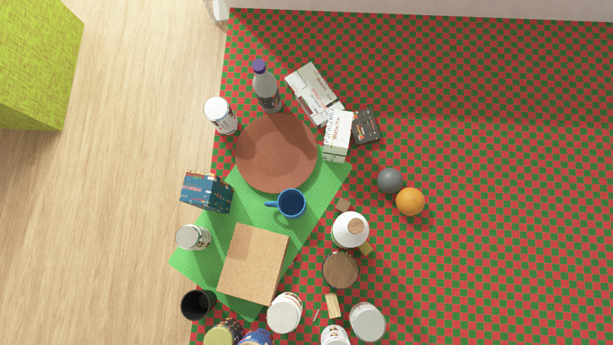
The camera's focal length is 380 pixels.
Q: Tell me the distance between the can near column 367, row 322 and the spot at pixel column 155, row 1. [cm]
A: ~183.8 cm
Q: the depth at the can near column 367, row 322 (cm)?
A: ~84.2 cm
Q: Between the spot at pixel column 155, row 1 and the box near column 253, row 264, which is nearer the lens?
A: The box near column 253, row 264
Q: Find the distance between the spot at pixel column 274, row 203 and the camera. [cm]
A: ~94.0 cm
